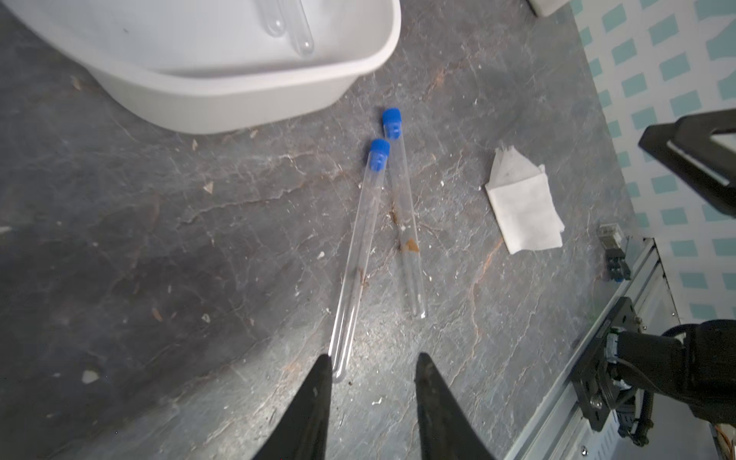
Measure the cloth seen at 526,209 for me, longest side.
That's around 4.1 inches.
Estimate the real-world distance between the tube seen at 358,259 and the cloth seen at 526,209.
About 7.5 inches apart.
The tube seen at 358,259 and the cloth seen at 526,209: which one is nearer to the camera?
Pretty sure it's the tube.
